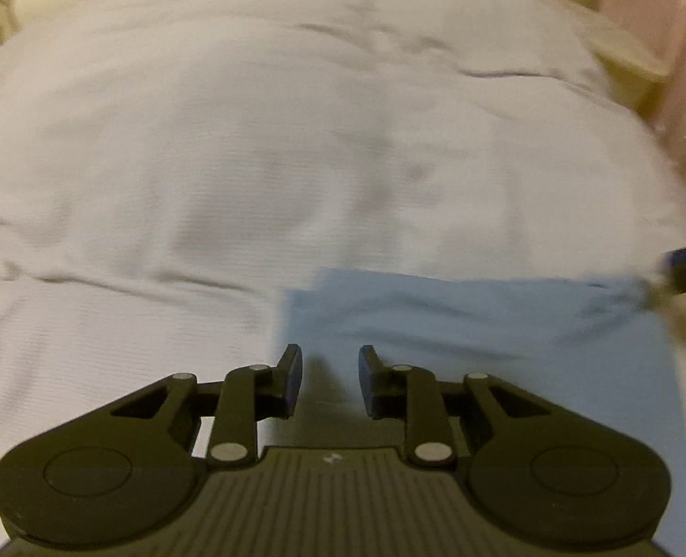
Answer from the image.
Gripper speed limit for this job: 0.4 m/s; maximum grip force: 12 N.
Of the white bed seen at (245, 157) and the point at (380, 377), which one is farther from the camera? The white bed seen at (245, 157)
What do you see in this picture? My dark gripper is open over a blue cloth lying on a rumpled white bed cover, with part of a dark blue object at the right edge.
Which is the far one, the point at (134, 164) or the point at (302, 528)? The point at (134, 164)
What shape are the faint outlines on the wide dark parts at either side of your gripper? Oval
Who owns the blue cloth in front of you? I can't tell from the photo who owns the blue cloth.
Is it the case that the point at (230, 389) is closer to the camera than the point at (167, 358)? Yes
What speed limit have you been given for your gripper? 0.4 m/s
